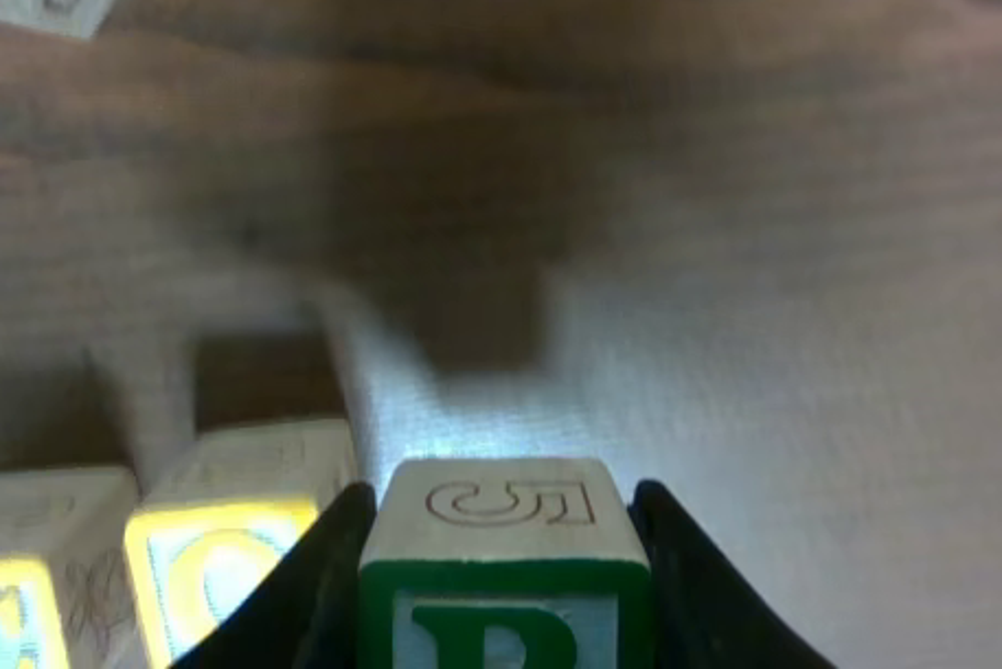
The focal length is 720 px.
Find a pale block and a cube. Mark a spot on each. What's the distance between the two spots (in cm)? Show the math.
Pale block: at (224, 516), depth ≈ 10.5 cm
Cube: at (507, 569), depth ≈ 7.6 cm
Offset in the image plane ≈ 4.2 cm
Depth offset = 10.5 - 7.6 = 2.9 cm
Straight-line distance = sqrt(offset in the image plane^2 + depth offset^2) = sqrt(4.2^2 + 2.9^2) = 5.1 cm
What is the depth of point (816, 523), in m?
0.142
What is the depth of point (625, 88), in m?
0.124
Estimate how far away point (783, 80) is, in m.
0.125
